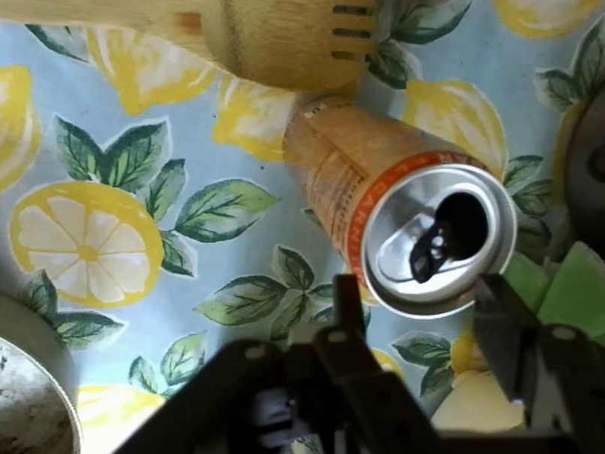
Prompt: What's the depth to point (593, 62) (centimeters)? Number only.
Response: 33.0

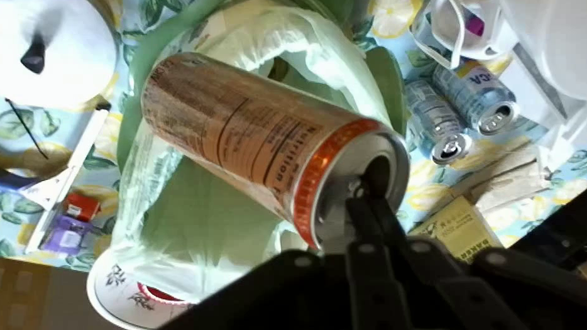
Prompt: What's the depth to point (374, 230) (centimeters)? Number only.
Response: 14.1

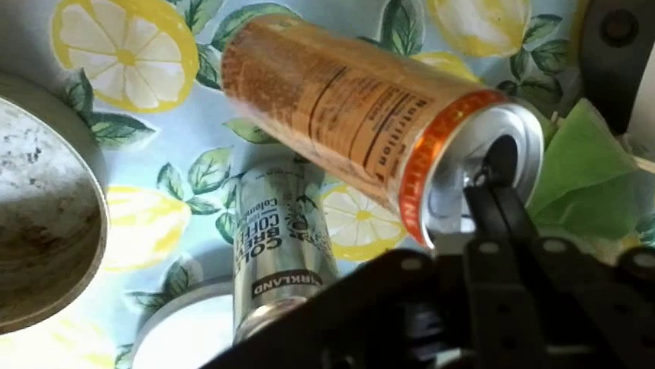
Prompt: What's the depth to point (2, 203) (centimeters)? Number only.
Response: 37.7

